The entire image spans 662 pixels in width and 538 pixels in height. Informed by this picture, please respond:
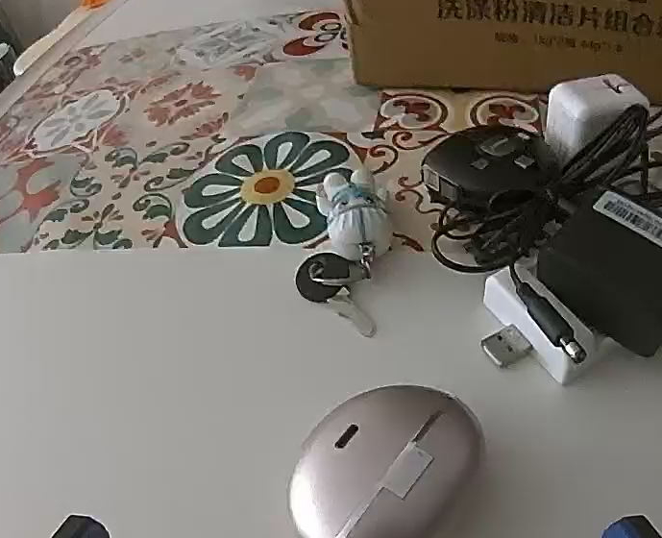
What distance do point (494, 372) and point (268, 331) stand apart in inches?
3.45

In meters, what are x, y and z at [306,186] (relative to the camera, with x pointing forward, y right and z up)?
(0.291, -0.012, 0.041)

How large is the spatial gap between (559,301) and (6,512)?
8.74 inches

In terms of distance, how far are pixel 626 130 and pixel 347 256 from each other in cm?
13.2

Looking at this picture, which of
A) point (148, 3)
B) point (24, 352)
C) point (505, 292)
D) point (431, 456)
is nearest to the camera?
point (431, 456)

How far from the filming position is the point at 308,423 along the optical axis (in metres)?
0.198

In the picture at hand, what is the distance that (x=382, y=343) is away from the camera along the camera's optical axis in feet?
0.711

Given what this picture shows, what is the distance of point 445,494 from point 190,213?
19.7cm

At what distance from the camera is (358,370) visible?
210 mm

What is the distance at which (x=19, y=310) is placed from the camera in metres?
0.267

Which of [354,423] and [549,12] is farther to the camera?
[549,12]

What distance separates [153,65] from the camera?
0.444 m

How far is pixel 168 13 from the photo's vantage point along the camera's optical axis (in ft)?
1.772

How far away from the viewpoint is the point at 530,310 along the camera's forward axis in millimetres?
190

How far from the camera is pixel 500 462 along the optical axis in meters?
0.176

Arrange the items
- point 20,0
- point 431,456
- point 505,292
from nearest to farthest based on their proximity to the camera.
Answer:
point 431,456
point 505,292
point 20,0

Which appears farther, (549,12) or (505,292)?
(549,12)

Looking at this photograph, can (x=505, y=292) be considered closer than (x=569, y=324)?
No

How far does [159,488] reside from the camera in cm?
18.8

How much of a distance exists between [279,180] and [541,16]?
16.5 cm

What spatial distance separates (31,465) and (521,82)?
1.026ft

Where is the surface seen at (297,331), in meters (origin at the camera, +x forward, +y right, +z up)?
(0.227, -0.013, -0.024)

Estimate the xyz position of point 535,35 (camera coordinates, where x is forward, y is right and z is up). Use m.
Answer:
(0.292, 0.109, 0.131)
